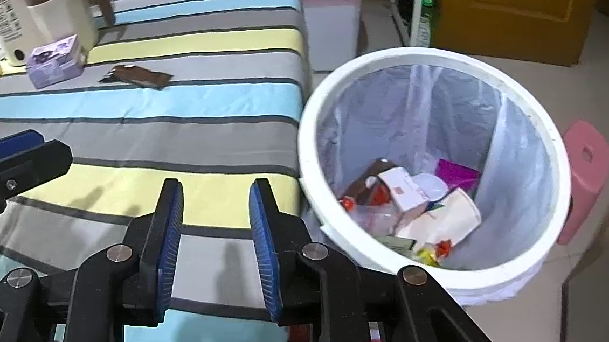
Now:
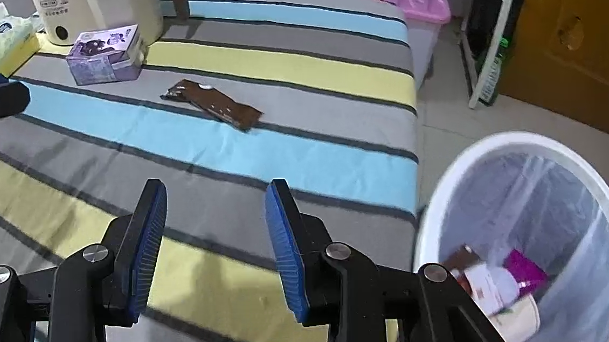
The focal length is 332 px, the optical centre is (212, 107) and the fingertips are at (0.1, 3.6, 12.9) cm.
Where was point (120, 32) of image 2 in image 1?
[64, 42]
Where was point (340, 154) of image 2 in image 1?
[232, 89]
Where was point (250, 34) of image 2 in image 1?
[166, 27]
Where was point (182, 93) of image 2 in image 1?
[114, 74]
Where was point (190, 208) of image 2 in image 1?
[122, 146]
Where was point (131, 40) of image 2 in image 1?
[73, 45]
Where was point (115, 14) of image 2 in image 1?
[58, 29]
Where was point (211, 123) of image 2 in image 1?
[136, 90]
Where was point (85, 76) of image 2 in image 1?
[41, 79]
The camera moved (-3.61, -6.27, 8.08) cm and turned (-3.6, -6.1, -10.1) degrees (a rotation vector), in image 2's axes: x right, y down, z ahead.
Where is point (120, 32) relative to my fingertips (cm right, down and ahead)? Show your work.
Match in image 1: (64, 42)
Lens distortion: too large to triangulate
Depth by eye ≈ 33.0 cm
Right of the camera ≈ -9.6 cm
Down from the camera ≈ -7.8 cm
Offset = (right, down, depth) - fingertips = (-9.6, -7.8, 33.0) - (0.1, 3.6, 12.9) = (-9.7, -11.4, 20.1) cm
Between the fingers? no
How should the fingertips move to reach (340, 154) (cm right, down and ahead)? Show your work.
Match in image 1: (232, 89)
Lens distortion: small
Without the rotation = (232, 89) rotated by (3.6, 6.1, 10.1) degrees = (273, 75)
Parallax in y = 75 - 154 = -79 px
Pixels from centre = 75 - 107 = -32 px
Depth = (focal length · move down - pixels from centre · move ahead) / parallax = (332 · (-6.27) - (-32) · 8.08) / (-79) = (-2081.64 - (-258.56)) / (-79) = -1823.08 / (-79) = 23.1 cm
Right of the camera ≈ 9.4 cm
Down from the camera ≈ 3.5 cm
Offset = (right, down, depth) - fingertips = (9.4, 3.5, 23.1) - (0.1, 3.6, 12.9) = (9.3, -0.1, 10.2) cm
Between the fingers? no
